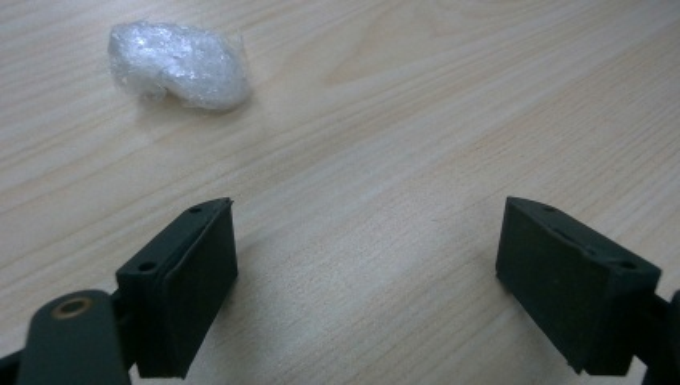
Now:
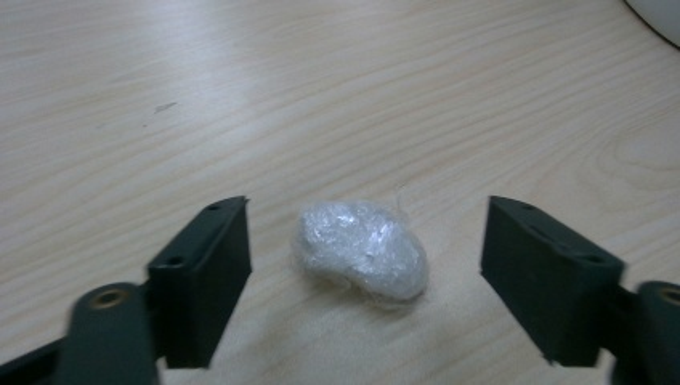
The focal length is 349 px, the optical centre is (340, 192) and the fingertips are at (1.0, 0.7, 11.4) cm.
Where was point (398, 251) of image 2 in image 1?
[207, 54]
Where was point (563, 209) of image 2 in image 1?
[397, 36]
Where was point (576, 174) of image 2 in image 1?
[415, 9]
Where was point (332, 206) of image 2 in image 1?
[146, 22]
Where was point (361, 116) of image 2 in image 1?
out of view
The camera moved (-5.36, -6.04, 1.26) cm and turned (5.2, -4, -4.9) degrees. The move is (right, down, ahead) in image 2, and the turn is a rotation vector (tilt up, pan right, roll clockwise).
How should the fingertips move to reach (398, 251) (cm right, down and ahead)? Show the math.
Same point in image 1: (207, 54)
Lens distortion: small
Corrected for the turn = (207, 54) rotated by (-5.2, 4, 4.9) degrees = (248, 83)
Disparity in y = 83 − 251 = -168 px
Pixels from centre = 83 − 192 = -109 px
Depth = (focal length × move down − pixels from centre × move ahead) ÷ disparity = (349 × (-6.04) − (-109) × 1.26) ÷ (-168) = (-2107.96 − (-137.34)) ÷ (-168) = -1970.62 ÷ (-168) = 11.7 cm
Right of the camera = (x − centre x) × depth ÷ focal length = (398 − 340) × 11.7 ÷ 349 = 1.9 cm
Down from the camera = (y − centre y) × depth ÷ focal length = (251 − 192) × 11.7 ÷ 349 = 2.0 cm
From the fingertips = (right, down, depth) − fingertips = (1.9, 2.0, 11.7) − (1.0, 0.7, 11.4) = (0.9, 1.3, 0.3) cm
If I closed now, would that point be between the fingertips? maybe
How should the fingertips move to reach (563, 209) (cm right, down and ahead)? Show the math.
Same point in image 1: (397, 36)
Lens distortion: small
Corrected for the turn = (397, 36) rotated by (-5.2, 4, 4.9) degrees = (431, 77)
Disparity in x = 431 − 563 = -132 px
Pixels from centre = 431 − 340 = 91 px
Depth = (focal length × move right − pixels from centre × move ahead) ÷ disparity = (349 × (-5.36) − 91 × 1.26) ÷ (-132) = (-1870.64 − 114.66) ÷ (-132) = -1985.3 ÷ (-132) = 15.0 cm
Right of the camera = (x − centre x) × depth ÷ focal length = (563 − 340) × 15.0 ÷ 349 = 9.6 cm
Down from the camera = (y − centre y) × depth ÷ focal length = (209 − 192) × 15.0 ÷ 349 = 0.7 cm
From the fingertips = (right, down, depth) − fingertips = (9.6, 0.7, 15.0) − (1.0, 0.7, 11.4) = (8.6, 0.0, 3.6) cm
If I closed now, would that point be between the fingertips? no
